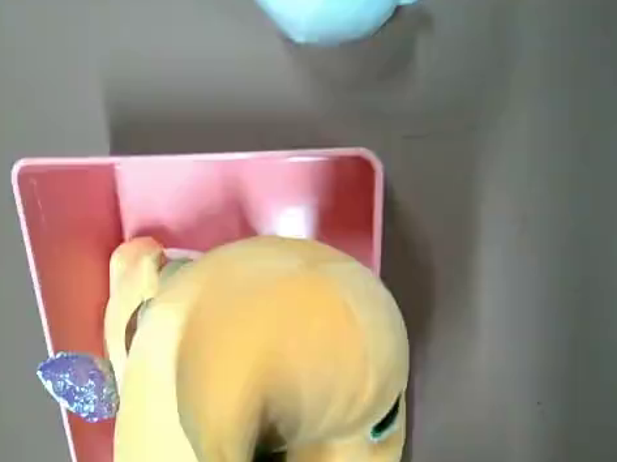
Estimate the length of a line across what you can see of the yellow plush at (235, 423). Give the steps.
Actual size ≈ 9.1 cm
Edges: (116, 426), (404, 420)
Size in the image = √((404 - 116)² + (426 - 420)²) = 288 px
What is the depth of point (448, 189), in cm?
36.4
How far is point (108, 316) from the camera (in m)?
0.38
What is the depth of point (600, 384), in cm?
38.3
